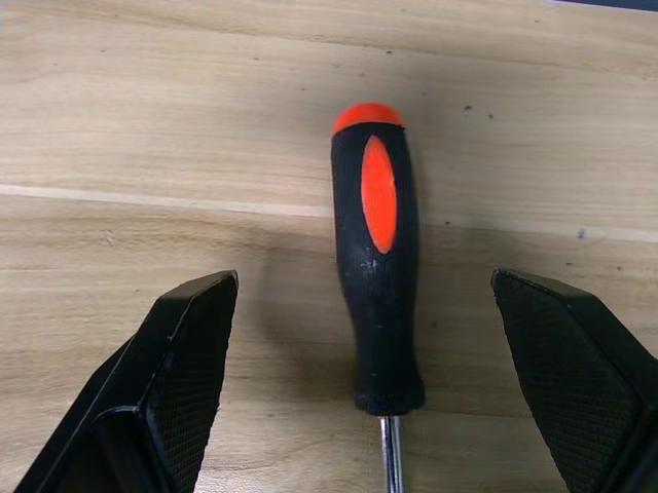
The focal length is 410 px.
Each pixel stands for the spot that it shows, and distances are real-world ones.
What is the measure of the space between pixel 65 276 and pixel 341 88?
0.370ft

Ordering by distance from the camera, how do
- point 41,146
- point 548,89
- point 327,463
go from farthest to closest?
point 548,89
point 41,146
point 327,463

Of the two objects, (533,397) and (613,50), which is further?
(613,50)

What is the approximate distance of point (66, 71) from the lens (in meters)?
0.145

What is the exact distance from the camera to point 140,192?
0.132 m

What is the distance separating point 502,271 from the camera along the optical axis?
4.03 inches

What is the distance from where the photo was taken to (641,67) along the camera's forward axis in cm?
16.5

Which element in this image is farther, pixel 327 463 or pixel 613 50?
pixel 613 50

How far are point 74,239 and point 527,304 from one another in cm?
12.9

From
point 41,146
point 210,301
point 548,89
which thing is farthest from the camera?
point 548,89

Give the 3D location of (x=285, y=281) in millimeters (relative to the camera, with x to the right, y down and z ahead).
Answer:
(-13, 11, 125)

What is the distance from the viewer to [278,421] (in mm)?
112

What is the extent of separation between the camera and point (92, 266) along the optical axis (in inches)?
4.85

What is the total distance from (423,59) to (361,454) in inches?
5.61

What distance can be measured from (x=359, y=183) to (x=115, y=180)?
0.267 feet

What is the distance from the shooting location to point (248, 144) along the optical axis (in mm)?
140

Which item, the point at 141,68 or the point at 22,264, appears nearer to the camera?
the point at 22,264

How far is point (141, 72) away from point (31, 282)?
0.270 feet

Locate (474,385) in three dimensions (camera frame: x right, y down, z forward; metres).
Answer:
(0.043, 0.041, 0.118)

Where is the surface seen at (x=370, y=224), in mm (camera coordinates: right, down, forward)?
(11, -6, 110)

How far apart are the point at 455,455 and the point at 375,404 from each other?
0.030 metres

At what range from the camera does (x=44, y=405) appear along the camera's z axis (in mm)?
109

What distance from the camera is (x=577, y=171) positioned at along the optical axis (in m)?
0.147
